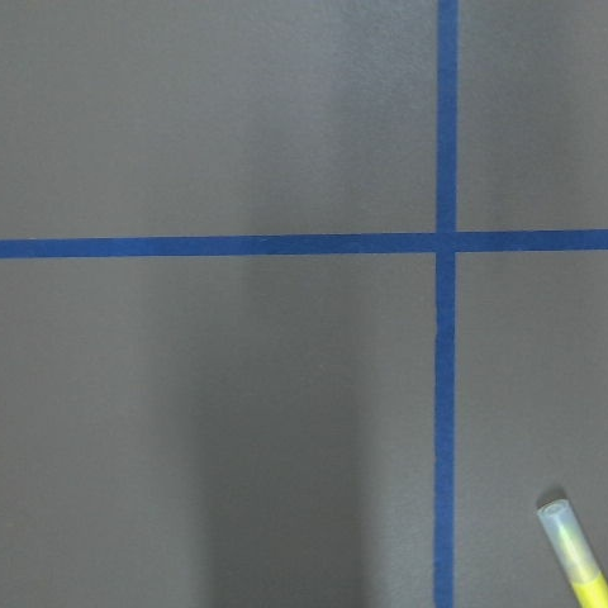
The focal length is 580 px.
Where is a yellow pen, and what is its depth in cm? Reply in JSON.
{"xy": [557, 518], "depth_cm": 28.0}
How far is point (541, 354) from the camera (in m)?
0.28
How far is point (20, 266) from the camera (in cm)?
30.5
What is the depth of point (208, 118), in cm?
29.6
